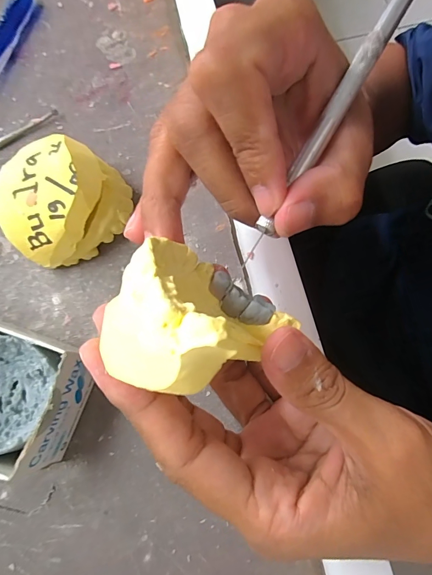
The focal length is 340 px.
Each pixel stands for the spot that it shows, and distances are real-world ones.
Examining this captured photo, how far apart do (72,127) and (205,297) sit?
0.542ft

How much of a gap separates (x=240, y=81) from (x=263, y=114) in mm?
11

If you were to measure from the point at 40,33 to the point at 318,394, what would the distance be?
0.920ft

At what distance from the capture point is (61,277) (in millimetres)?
205

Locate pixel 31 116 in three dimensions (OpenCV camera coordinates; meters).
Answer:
(-0.104, -0.099, 0.238)

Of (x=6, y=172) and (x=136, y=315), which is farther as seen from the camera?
(x=6, y=172)

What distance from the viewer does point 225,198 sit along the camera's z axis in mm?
127

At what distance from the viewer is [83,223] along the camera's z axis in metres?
0.184

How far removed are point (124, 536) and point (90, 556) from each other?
0.017 meters

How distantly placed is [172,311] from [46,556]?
163 millimetres

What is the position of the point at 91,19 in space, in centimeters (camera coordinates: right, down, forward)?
(-7.3, -16.8, 25.3)

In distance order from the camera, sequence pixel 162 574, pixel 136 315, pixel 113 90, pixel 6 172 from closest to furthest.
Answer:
pixel 136 315 → pixel 162 574 → pixel 6 172 → pixel 113 90

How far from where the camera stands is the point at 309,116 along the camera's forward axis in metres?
0.135

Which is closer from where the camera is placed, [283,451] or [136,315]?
[136,315]

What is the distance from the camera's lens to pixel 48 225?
0.595 feet

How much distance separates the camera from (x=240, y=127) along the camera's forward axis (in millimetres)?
108

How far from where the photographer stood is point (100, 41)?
0.247m

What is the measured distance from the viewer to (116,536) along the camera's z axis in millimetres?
163

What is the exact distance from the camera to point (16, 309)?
0.203 m

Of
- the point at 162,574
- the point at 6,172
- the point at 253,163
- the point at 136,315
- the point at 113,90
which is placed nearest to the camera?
the point at 136,315

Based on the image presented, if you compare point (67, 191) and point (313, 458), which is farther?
point (67, 191)

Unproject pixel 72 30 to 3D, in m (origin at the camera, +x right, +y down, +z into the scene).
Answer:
(-0.085, -0.159, 0.253)
